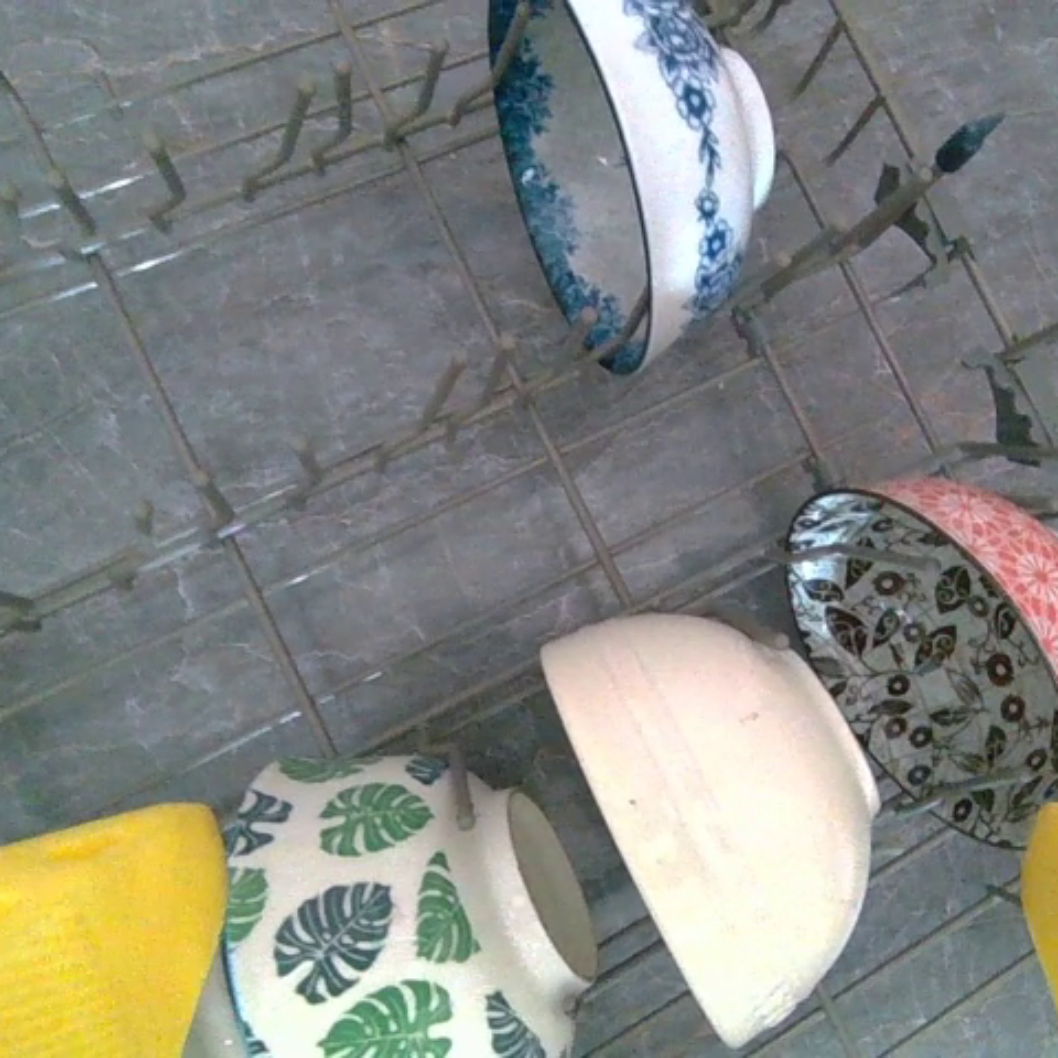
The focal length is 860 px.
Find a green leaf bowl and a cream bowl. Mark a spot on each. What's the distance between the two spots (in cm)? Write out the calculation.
Green leaf bowl: pixel (406, 926), depth ≈ 19.0 cm
Cream bowl: pixel (715, 794), depth ≈ 19.2 cm
Difference in the image plane ≈ 7.4 cm
Depth difference = 19.2 - 19.0 = 0.2 cm
Total distance = √(difference in the image plane² + depth difference²) = √(7.4² + 0.2²) = 7.4 cm
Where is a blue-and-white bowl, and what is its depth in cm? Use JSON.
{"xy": [638, 155], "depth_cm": 19.8}
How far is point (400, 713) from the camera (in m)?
0.314
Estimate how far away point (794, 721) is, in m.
0.209
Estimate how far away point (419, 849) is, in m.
0.202
